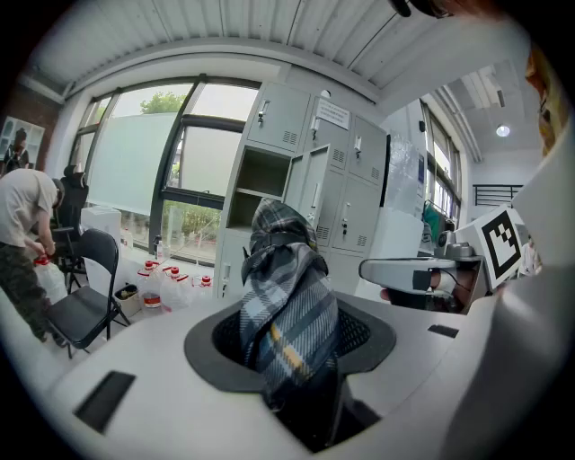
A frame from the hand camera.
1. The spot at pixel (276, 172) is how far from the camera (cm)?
103.8 centimetres
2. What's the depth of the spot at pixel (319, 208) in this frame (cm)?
46.7 centimetres
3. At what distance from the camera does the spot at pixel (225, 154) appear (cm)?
129.2 centimetres
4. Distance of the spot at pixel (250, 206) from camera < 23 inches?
nope
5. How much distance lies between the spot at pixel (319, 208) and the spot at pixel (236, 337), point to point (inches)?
17.4 inches
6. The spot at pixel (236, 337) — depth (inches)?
2.9 inches
